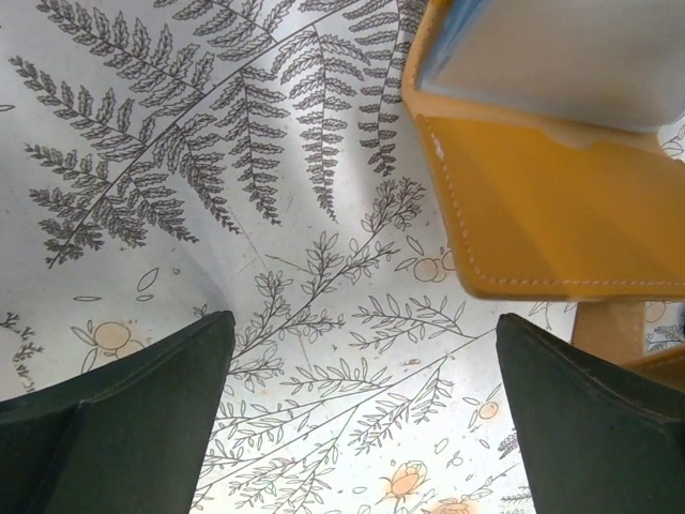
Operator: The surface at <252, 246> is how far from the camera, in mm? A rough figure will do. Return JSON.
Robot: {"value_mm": 147}
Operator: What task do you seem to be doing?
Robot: Possibly handling a tan wallet-like item
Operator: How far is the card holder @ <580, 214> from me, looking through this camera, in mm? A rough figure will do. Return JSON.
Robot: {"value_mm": 118}
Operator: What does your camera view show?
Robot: Two dark gripper fingers are over a white surface printed with ferns, leafy sprigs and orange flowers, with a stitched tan leather-like item holding pale cards or sheets at the upper right.
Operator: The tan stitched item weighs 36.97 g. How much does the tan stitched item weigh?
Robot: 36.97 g
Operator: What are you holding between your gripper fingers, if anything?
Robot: Nothing, as far as can be seen
